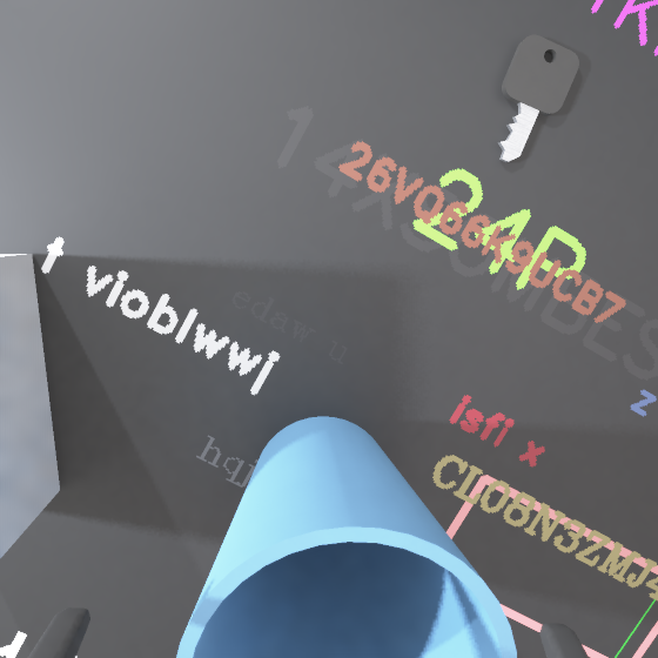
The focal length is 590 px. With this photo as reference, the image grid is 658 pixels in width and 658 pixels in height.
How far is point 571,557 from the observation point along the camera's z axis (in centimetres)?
22.0

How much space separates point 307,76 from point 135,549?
0.555 feet

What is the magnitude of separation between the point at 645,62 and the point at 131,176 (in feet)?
0.55

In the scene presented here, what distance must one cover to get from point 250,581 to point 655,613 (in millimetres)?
163

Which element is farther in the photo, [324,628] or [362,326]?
[362,326]

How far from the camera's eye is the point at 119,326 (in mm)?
195

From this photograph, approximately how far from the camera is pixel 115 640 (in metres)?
0.21

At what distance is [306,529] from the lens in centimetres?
11.1

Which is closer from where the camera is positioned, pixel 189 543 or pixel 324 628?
pixel 324 628

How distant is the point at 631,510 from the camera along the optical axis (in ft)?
0.72

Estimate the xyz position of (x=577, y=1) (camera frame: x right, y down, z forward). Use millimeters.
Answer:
(78, -103, 187)

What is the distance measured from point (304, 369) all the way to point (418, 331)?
4.1 centimetres

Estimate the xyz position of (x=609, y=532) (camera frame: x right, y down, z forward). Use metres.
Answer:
(0.104, 0.075, 0.219)

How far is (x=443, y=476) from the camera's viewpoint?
21.1cm

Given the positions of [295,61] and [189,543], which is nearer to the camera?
[295,61]

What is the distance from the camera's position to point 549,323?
0.670 feet

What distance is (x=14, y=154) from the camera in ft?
0.60
